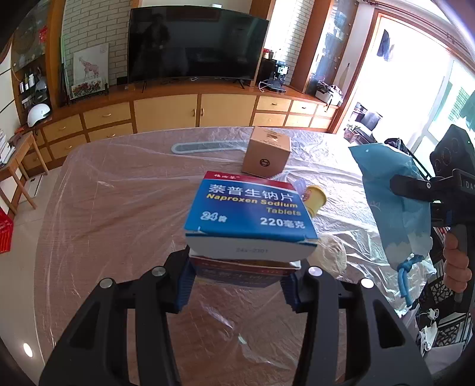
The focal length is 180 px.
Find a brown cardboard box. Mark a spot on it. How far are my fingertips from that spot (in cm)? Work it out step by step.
Where the fingertips would meet: at (234, 241), depth ~ 13.1 cm
Brown cardboard box: at (267, 153), depth ~ 23.5 cm
Ahead = object depth - fingertip depth = 23.5 - 13.1 = 10.4 cm
Right of the fingertips ~ 4.3 cm
Down from the fingertips ~ -8.9 cm
Distance = sqrt(ahead**2 + right**2 + down**2) = sqrt(10.4**2 + 4.3**2 + (-8.9)**2) = 14.3 cm
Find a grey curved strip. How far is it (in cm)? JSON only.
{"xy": [204, 147], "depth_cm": 29.0}
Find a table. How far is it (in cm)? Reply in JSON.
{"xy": [118, 207], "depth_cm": 18.6}
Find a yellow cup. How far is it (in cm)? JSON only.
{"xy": [314, 199], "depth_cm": 22.2}
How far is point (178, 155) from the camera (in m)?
0.27
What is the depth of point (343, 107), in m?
2.07
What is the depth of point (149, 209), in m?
0.20
